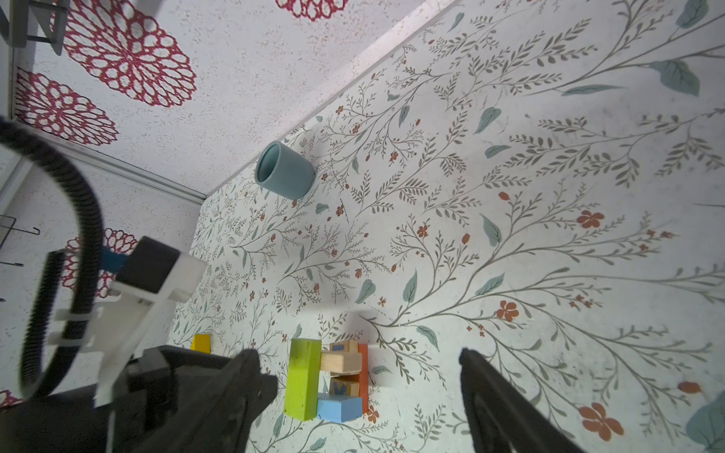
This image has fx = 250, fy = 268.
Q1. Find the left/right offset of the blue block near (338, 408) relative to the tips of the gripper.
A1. 0.017 metres to the left

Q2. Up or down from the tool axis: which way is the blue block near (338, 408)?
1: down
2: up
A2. 1

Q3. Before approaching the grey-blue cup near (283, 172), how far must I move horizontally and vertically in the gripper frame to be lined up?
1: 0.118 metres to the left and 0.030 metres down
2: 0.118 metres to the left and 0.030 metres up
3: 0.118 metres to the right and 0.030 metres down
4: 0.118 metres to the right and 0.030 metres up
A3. 1

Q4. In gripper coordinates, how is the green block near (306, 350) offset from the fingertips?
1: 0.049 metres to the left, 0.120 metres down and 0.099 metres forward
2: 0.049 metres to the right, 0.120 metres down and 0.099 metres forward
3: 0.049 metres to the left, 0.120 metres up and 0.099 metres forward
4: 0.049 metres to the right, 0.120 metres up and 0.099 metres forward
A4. 1

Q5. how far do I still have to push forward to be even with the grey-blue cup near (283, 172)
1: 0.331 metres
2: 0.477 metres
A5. 1

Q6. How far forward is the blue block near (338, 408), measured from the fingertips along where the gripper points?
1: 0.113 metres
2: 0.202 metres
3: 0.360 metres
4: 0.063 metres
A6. 4

